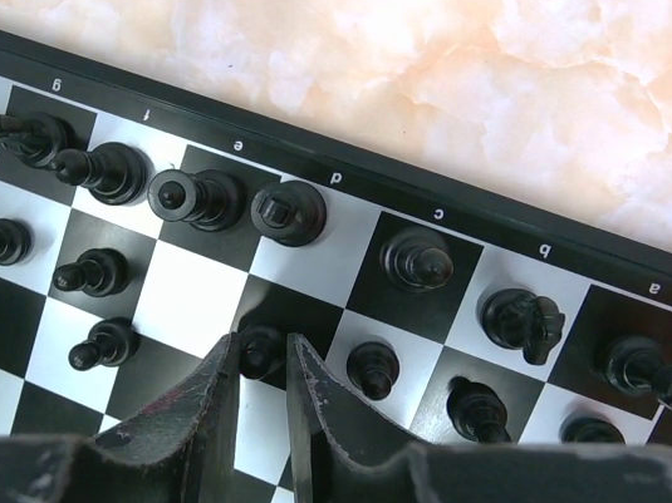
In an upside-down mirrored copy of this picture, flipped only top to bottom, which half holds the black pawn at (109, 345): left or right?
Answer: left
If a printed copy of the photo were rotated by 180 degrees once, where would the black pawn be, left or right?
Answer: right
